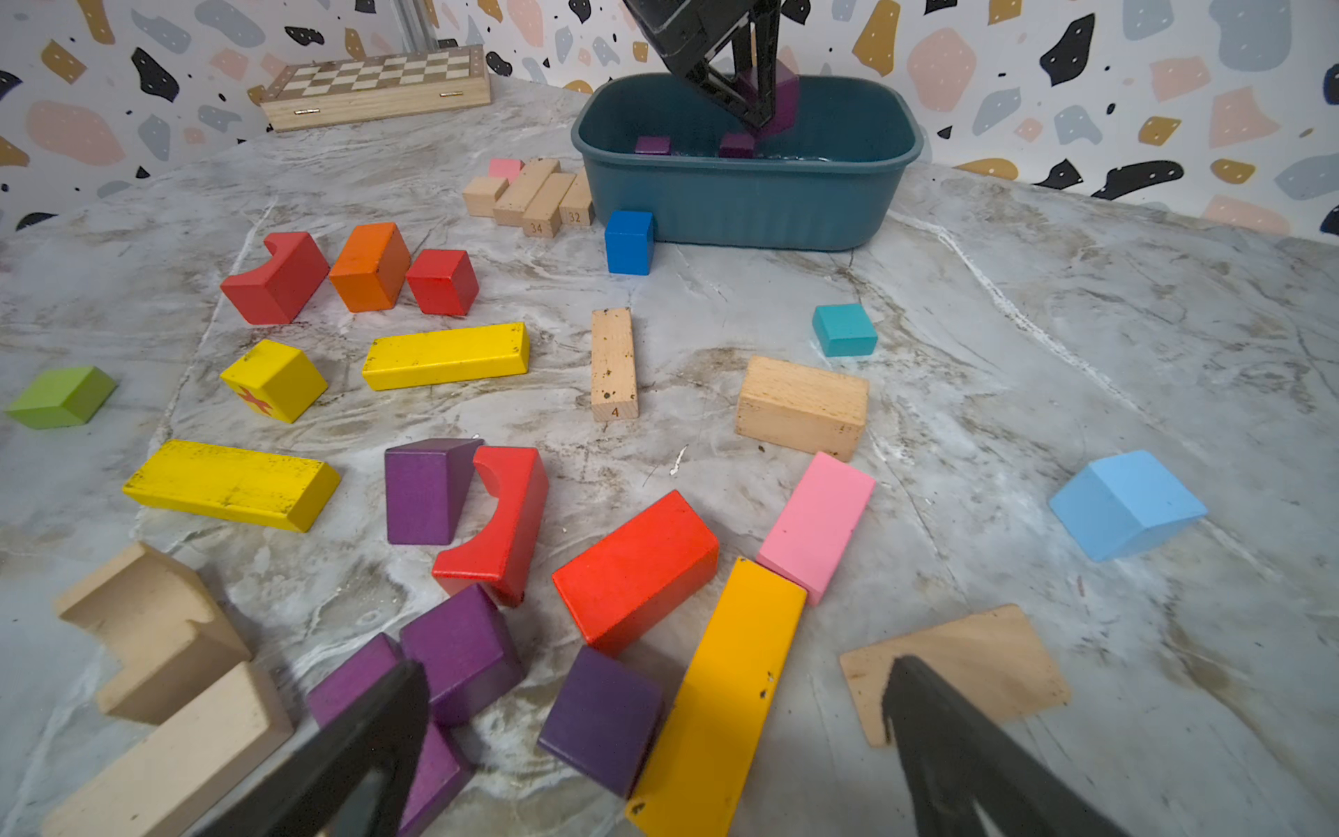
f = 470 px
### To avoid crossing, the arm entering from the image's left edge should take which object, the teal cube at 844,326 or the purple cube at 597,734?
the purple cube

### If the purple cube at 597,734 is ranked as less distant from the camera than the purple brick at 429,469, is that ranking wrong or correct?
correct

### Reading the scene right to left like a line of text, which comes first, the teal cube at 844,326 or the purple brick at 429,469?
the teal cube

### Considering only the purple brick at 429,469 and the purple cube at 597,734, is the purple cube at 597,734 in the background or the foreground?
the foreground

